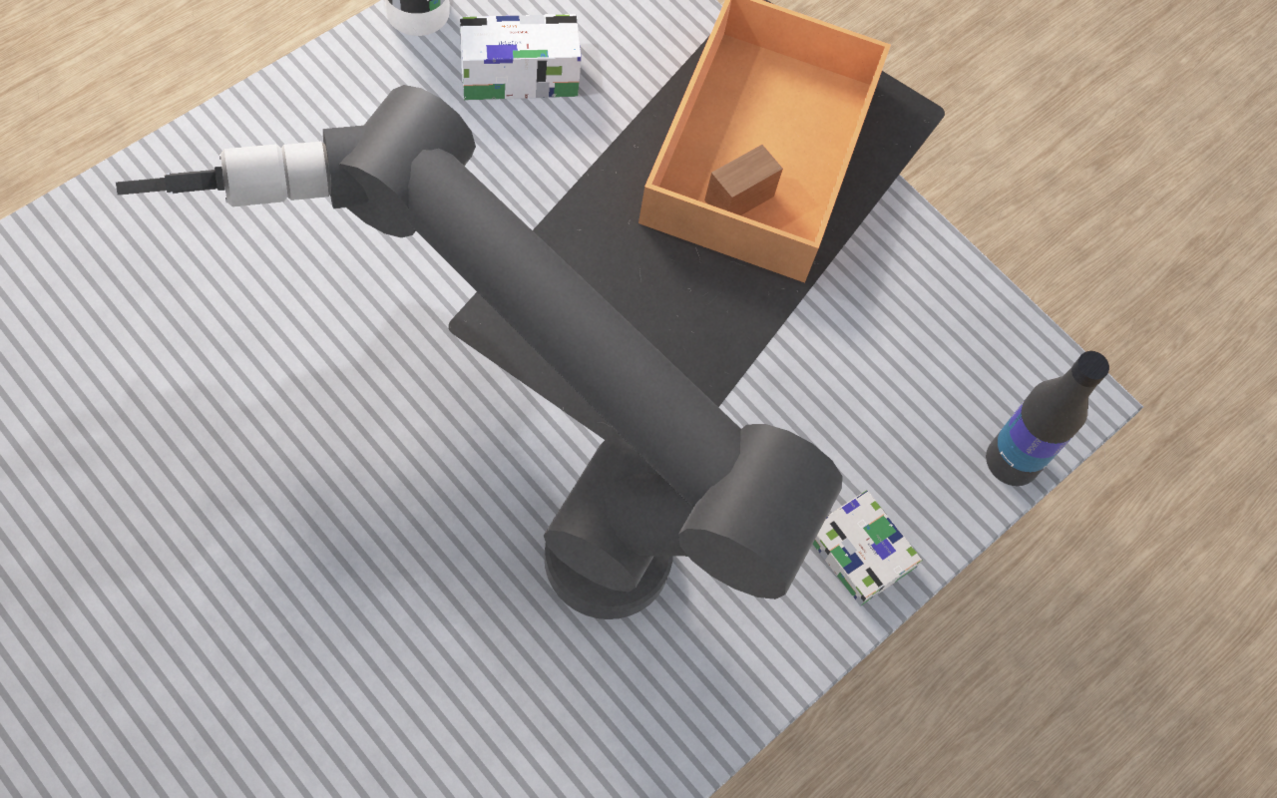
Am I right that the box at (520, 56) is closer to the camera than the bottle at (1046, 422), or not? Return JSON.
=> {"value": false}
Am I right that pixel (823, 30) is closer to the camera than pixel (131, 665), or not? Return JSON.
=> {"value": false}
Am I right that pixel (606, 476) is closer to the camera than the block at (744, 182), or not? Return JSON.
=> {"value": true}
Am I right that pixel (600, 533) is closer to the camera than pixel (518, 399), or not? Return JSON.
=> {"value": true}
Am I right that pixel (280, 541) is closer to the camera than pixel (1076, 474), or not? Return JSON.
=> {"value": true}
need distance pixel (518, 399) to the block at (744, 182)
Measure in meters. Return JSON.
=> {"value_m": 0.35}
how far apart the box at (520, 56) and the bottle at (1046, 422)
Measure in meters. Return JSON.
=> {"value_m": 0.71}
